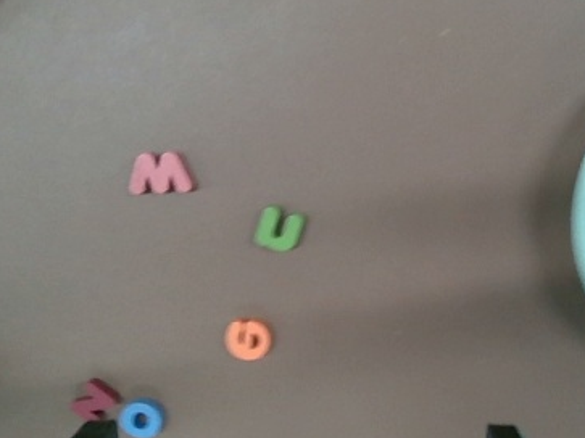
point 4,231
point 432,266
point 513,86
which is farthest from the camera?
point 4,231

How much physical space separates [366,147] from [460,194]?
0.201 feet

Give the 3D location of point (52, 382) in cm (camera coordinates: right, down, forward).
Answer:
(-15.2, 10.4, 41.1)

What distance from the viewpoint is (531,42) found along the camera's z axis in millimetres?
339

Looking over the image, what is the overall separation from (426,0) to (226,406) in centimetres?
27.4

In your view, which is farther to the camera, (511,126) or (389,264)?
(389,264)

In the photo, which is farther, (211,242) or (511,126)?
(211,242)

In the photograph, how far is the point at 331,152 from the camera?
364 millimetres

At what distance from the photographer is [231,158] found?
37.1 cm

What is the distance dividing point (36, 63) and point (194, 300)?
166 mm

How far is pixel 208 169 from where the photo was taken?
0.374 metres

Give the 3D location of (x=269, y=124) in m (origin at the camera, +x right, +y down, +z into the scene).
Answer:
(-0.012, -0.055, 0.364)

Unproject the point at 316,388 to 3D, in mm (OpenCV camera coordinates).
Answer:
(16, 107, 393)

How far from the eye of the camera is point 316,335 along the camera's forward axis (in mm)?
386

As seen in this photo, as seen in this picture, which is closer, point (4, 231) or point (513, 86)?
point (513, 86)

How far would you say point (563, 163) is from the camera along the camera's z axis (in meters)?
0.349

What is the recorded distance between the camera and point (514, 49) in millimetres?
340

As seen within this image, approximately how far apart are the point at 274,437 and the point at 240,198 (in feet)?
0.510

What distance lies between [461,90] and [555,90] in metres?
0.053

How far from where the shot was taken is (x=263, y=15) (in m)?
0.353

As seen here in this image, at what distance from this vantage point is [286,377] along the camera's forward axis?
39.4 cm

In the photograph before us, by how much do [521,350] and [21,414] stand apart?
32.0 centimetres

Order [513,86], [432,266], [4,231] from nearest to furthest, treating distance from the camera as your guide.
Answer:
[513,86] → [432,266] → [4,231]
